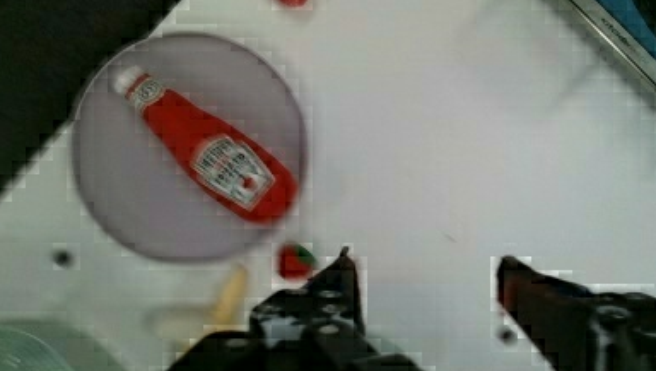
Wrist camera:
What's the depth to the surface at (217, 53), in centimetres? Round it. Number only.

50

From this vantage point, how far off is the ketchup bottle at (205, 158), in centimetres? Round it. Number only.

47

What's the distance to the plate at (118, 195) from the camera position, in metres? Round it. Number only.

0.50

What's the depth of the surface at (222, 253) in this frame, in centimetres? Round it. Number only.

50

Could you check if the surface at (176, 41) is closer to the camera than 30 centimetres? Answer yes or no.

No

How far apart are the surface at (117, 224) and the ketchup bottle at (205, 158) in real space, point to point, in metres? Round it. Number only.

0.11

